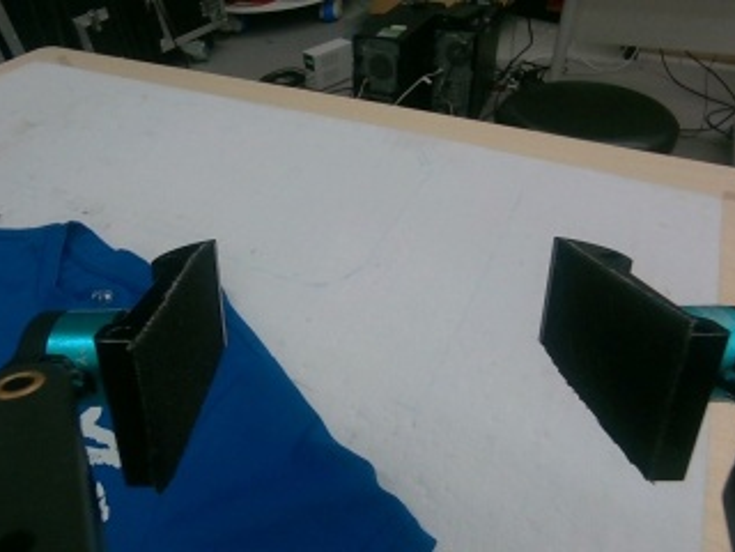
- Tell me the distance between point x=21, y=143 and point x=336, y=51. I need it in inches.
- roughly 68.0 inches
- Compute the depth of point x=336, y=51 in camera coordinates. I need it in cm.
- 200.2 centimetres.
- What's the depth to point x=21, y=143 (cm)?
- It's 47.1 centimetres away.
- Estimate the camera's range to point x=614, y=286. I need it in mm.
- It's 90 millimetres away.
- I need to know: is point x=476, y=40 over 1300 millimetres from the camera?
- Yes
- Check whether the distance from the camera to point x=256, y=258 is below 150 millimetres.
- No
